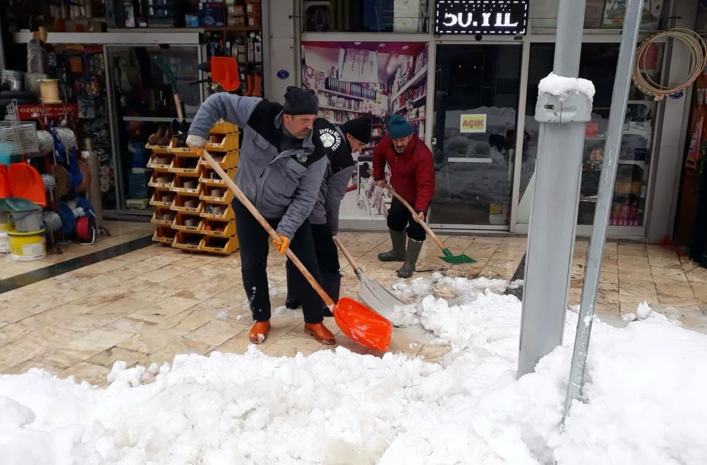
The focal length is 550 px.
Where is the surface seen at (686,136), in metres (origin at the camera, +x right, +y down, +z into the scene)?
(4.31, -1.25, 7.12)

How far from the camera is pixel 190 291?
524cm

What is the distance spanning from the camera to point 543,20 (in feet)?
23.4

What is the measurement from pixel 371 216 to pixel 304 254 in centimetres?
386

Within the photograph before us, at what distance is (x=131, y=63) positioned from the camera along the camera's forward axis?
8039 millimetres

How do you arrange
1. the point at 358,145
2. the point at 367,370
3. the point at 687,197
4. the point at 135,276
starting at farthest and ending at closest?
the point at 687,197 > the point at 135,276 > the point at 358,145 > the point at 367,370

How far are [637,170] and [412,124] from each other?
3153mm

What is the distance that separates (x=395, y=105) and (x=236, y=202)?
4.07m

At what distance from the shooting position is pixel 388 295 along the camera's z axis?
4809mm

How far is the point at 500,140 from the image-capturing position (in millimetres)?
7594

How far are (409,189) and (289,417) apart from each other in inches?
144

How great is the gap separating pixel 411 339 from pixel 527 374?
173cm

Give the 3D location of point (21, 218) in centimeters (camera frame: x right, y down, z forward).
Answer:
(-357, -15, 593)

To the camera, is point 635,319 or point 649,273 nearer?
point 635,319

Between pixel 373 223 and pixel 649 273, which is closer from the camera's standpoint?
pixel 649 273

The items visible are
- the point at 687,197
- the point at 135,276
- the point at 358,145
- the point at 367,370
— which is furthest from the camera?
the point at 687,197

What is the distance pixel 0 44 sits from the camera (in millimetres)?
7645

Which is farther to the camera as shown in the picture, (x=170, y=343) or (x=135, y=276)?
(x=135, y=276)

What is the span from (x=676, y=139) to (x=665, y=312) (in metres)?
3.27

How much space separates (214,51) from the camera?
7.57 meters

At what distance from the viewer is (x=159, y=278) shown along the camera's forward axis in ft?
18.5

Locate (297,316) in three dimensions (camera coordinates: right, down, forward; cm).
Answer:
(-48, 72, 468)

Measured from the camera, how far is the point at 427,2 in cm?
728
